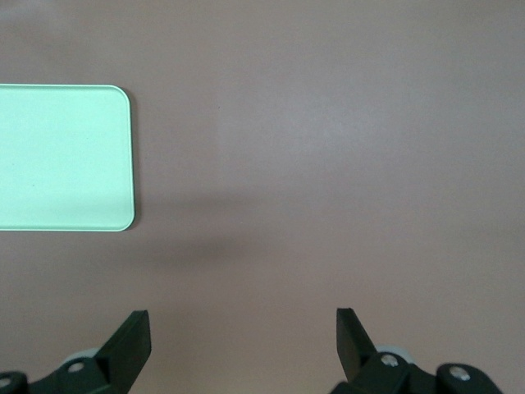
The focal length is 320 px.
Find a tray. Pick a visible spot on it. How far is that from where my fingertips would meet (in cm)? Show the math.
Where the fingertips would meet: pixel (243, 313), depth: about 16.4 cm
Tray: pixel (66, 160), depth: about 58.2 cm
Ahead = object depth - fingertip depth = 58.2 - 16.4 = 41.8 cm
Right of the fingertips: about -35.5 cm
Down from the fingertips: about -13.0 cm
Distance = sqrt(ahead^2 + right^2 + down^2) = sqrt(41.8^2 + (-35.5)^2 + (-13.0)^2) = 56.4 cm
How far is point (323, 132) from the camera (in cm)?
57.7
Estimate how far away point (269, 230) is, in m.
0.601
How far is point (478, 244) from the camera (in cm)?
60.2
